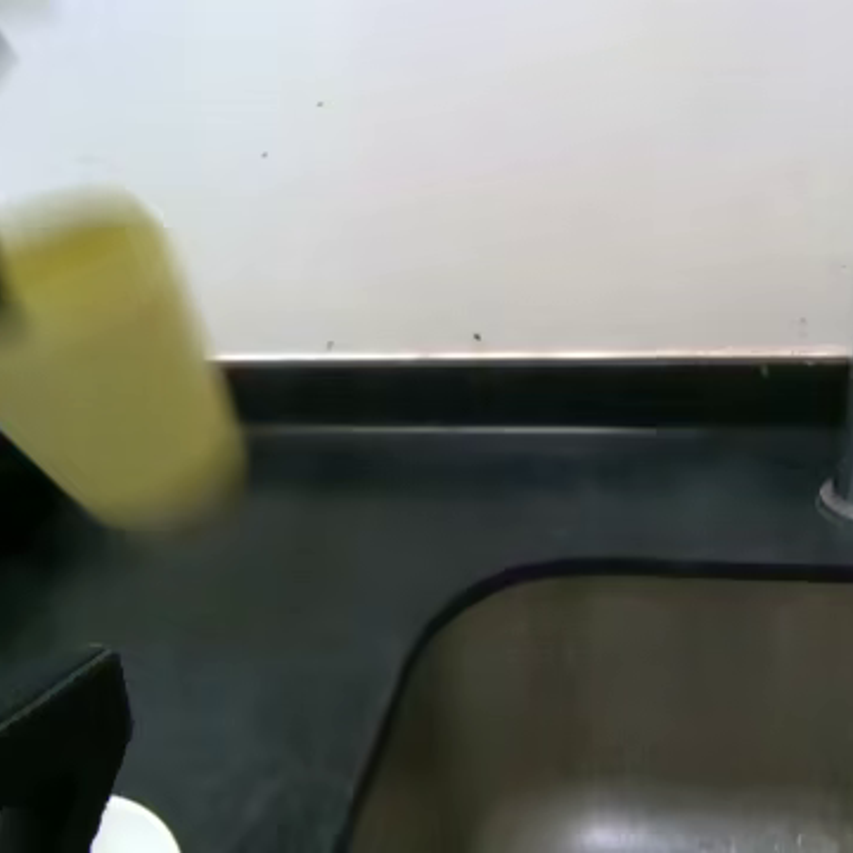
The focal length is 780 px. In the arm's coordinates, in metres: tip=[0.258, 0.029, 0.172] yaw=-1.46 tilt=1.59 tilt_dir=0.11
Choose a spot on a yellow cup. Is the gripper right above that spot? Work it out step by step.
Yellow cup: pixel (74, 363)
Going straight down, the gripper lands: below the picture
Error right in the picture ≈ -0.127 m
Error up in the picture ≈ 0.135 m
Picture right, in the arm's axes = (cos(yaw), sin(yaw)) = (cos(-1.46), sin(-1.46)) = (0.111, -0.994)
Picture up, in the arm's axes = (-sin(yaw), cos(yaw)) = (0.994, 0.111)
Move = error right × picture right + error up × picture up = -0.127 × (0.111, -0.994) + 0.135 × (0.994, 0.111) = (0.120, 0.141) m
Goal = tip + move = (0.258, 0.029) + (0.120, 0.141) = (0.378, 0.170) m
Length of the move = √(0.120² + 0.141²) = 0.185 m
Lined up (within 0.02 m)? 0.185 ≥ 0.02, so no
